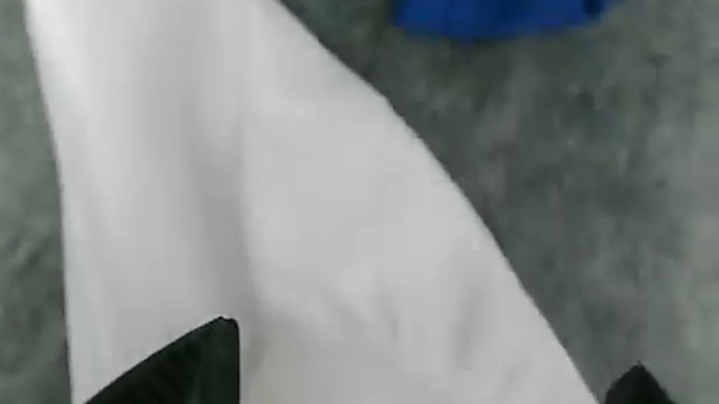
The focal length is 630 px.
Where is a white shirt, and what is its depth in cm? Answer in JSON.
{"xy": [286, 294], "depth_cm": 14.3}
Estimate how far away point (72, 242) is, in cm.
14.4
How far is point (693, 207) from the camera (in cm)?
15.4
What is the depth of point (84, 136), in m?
0.138
